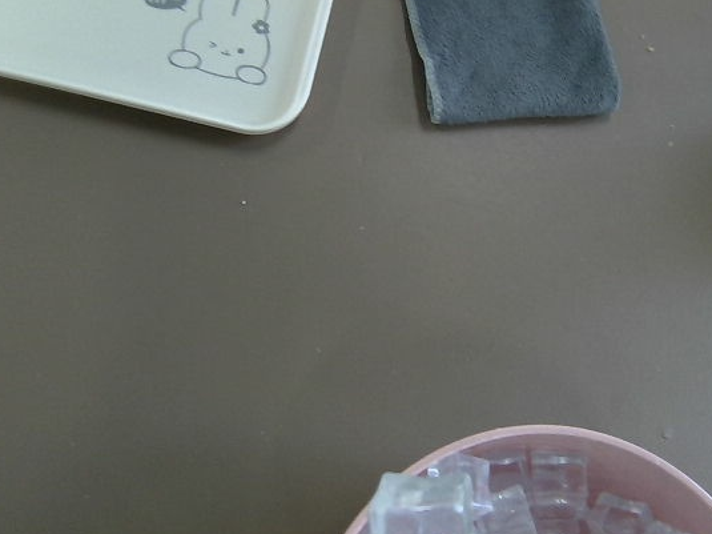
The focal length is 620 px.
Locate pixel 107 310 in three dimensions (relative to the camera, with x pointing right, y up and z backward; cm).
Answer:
(-13.9, -2.5, -34.8)

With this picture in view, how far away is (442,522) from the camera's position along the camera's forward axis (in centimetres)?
16.0

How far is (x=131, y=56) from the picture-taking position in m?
0.380

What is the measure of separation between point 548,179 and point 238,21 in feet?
0.719

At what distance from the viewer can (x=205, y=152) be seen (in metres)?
0.372

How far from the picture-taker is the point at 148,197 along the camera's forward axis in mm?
363

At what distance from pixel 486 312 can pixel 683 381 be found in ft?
0.407

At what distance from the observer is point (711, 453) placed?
353 millimetres

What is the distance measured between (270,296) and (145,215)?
0.287 feet

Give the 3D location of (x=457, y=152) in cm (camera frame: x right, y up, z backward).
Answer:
(6.3, 7.2, -38.3)

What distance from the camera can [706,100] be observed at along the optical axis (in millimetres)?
403

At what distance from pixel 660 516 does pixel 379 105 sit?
0.888ft

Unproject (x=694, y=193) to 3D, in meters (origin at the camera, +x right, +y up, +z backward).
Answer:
(0.216, 0.047, -0.388)

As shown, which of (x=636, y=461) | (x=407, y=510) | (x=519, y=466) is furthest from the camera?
(x=519, y=466)

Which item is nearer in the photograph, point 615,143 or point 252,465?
point 252,465

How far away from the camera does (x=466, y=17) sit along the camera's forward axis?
1.286 feet

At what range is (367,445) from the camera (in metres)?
0.342

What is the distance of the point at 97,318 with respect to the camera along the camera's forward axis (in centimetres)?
34.7

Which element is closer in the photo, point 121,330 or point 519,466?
point 519,466

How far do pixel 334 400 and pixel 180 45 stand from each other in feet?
0.774

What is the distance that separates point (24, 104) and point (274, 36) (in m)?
0.155

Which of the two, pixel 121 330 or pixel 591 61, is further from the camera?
pixel 591 61

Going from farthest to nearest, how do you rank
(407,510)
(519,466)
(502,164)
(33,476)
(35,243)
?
(502,164) → (35,243) → (33,476) → (519,466) → (407,510)
